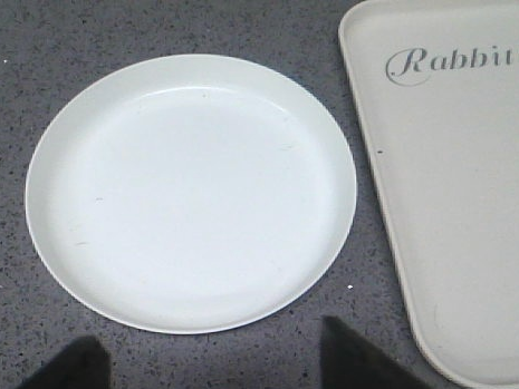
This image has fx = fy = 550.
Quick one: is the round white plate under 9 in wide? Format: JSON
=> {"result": true}
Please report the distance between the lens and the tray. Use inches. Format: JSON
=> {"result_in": 12.4}
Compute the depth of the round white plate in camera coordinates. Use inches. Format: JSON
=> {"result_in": 12.9}
